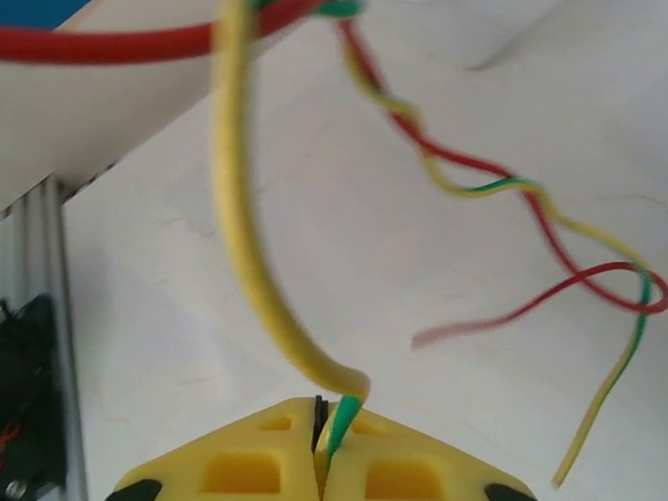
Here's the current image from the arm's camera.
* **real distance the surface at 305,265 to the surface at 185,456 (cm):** 30.4
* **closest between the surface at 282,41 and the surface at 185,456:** surface at 185,456
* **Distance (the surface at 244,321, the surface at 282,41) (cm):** 34.3
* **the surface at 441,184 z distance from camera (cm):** 35.7
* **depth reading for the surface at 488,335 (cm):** 28.9
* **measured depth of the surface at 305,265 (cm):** 37.3
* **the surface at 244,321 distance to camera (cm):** 36.9
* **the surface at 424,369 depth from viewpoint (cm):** 29.4
